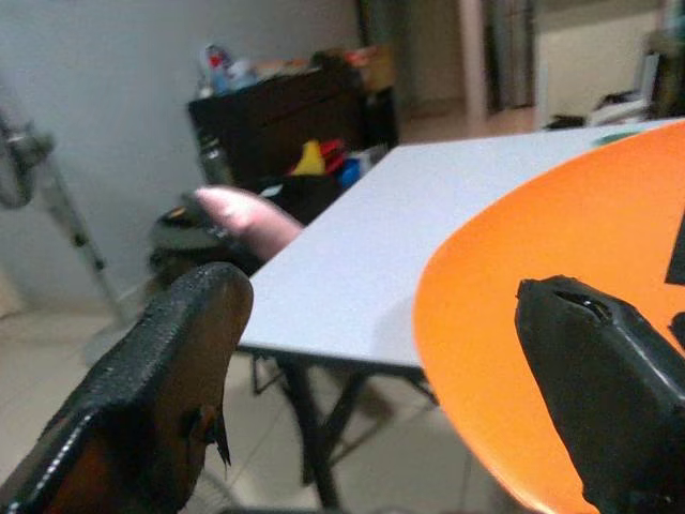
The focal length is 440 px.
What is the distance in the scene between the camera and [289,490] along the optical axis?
93.5cm

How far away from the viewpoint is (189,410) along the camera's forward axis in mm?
70

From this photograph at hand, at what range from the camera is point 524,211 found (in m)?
0.266

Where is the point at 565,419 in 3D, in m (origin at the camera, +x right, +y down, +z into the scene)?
(0.041, 0.030, 0.081)

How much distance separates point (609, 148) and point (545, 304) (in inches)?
8.12

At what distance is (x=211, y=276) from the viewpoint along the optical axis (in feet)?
0.283

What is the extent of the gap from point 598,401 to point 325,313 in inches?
13.67

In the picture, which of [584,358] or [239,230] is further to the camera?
[239,230]

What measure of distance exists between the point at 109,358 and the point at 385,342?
0.302 meters

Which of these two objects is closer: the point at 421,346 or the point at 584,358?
the point at 584,358

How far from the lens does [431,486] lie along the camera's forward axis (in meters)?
0.902

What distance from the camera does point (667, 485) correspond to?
0.060 meters

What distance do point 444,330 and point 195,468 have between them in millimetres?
165

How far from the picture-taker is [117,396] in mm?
57

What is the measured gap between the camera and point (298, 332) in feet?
1.290

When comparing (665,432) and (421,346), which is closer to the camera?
(665,432)

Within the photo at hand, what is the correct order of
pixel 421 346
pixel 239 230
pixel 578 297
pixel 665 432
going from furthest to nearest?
1. pixel 239 230
2. pixel 421 346
3. pixel 578 297
4. pixel 665 432

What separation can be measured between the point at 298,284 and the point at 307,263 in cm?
4.6

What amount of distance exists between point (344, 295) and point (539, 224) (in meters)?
0.217

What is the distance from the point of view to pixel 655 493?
62mm

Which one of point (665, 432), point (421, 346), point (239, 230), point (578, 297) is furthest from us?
point (239, 230)

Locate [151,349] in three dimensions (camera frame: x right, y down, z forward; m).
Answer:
(-0.028, 0.013, 0.064)

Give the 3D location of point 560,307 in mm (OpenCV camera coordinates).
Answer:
(40, 9, 82)
